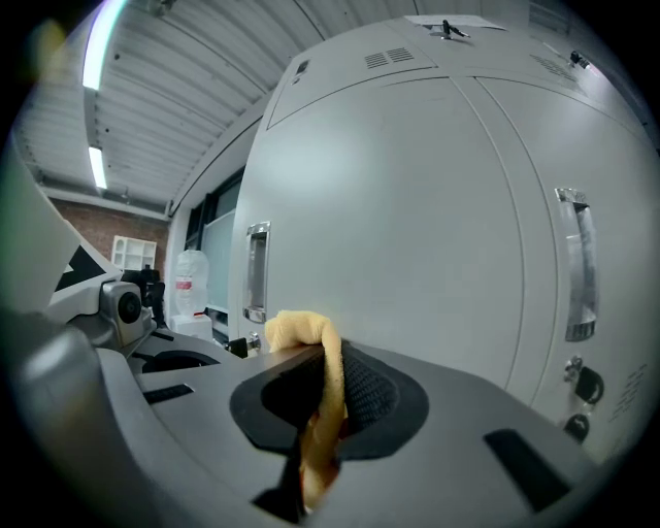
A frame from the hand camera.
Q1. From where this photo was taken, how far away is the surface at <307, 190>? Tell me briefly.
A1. The camera sees the surface at <307, 190> at a depth of 137 mm.

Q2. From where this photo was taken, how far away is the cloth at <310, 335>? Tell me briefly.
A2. The camera sees the cloth at <310, 335> at a depth of 100 mm.

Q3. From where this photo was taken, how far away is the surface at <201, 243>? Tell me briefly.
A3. The camera sees the surface at <201, 243> at a depth of 2214 mm.

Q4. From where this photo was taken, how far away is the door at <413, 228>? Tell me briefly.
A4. The camera sees the door at <413, 228> at a depth of 93 mm.

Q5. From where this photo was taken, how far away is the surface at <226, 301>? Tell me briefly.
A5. The camera sees the surface at <226, 301> at a depth of 1669 mm.

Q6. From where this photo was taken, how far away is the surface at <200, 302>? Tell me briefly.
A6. The camera sees the surface at <200, 302> at a depth of 1049 mm.

